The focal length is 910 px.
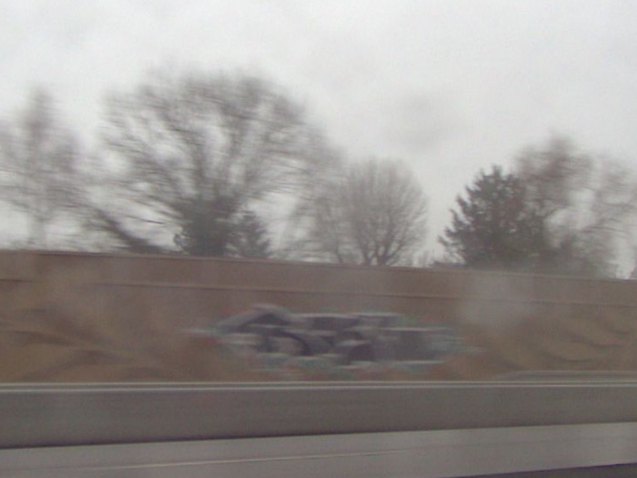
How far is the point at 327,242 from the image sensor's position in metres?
43.8

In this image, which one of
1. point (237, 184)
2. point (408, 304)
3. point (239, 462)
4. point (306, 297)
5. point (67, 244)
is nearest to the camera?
point (239, 462)

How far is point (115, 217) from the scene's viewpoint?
39.9 m

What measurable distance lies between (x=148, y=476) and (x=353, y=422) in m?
0.90

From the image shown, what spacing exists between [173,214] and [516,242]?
19.2m

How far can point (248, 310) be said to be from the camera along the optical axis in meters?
27.1

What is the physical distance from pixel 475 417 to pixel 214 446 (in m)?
1.35

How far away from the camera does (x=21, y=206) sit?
4076 centimetres

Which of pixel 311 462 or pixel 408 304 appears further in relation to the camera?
pixel 408 304

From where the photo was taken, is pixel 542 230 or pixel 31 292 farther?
pixel 542 230

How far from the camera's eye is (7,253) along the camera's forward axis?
38811 millimetres

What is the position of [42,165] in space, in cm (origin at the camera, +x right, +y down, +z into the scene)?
(-1271, -327, 4126)

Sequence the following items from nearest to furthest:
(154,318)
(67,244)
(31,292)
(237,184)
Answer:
1. (31,292)
2. (154,318)
3. (67,244)
4. (237,184)

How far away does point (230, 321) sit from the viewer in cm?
2661

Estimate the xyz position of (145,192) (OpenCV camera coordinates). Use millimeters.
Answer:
(-8461, -2199, 44340)

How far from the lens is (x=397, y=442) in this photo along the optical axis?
12.8 ft

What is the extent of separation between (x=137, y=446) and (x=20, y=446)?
44 cm

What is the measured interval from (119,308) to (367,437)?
72.6ft

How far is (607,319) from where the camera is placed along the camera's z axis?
33.7 metres

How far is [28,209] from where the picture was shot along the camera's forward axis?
1619 inches

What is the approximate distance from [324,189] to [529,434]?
43677 millimetres

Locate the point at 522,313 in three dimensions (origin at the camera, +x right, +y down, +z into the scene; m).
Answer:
(6.81, 2.47, 31.82)
